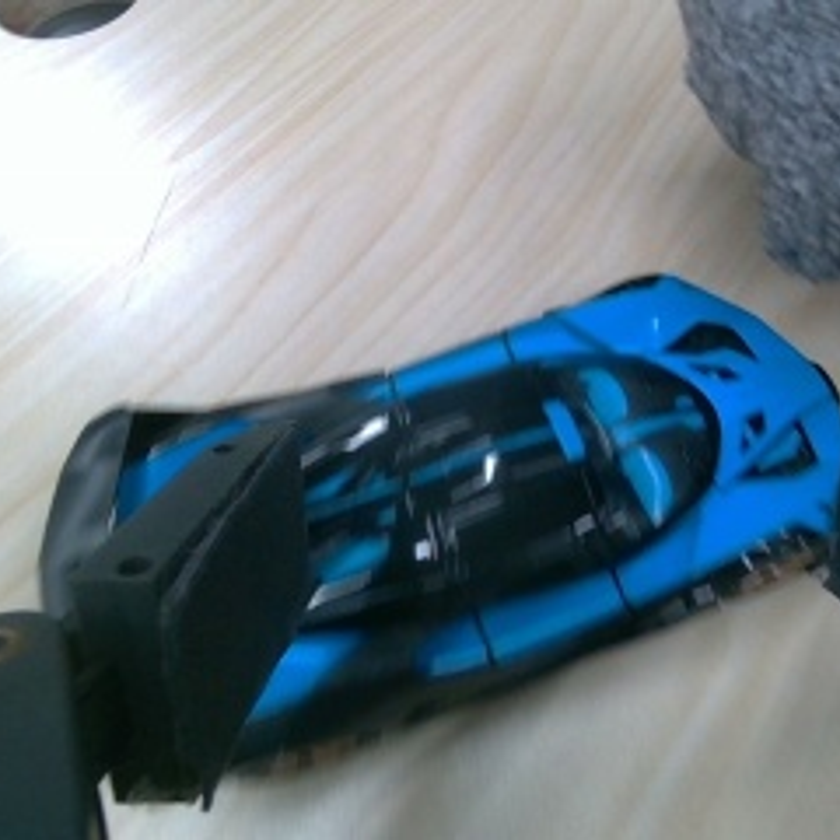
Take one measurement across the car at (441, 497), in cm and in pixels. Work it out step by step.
True span ≈ 6.0 cm
Edges: (408, 365), (490, 691)
Span in pixels = √((490 − 408)² + (691 − 365)²) = 336 px
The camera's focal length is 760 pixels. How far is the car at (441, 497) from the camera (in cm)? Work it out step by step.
Distance = focal length × true span / span in pixels = 760 × 6.0 / 336 = 13.6 cm
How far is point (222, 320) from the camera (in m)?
0.185
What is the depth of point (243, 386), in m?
0.176
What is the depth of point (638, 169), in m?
0.210
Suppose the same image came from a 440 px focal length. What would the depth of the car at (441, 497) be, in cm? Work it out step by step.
Distance = focal length × true span / span in pixels = 440 × 6.0 / 336 = 7.9 cm
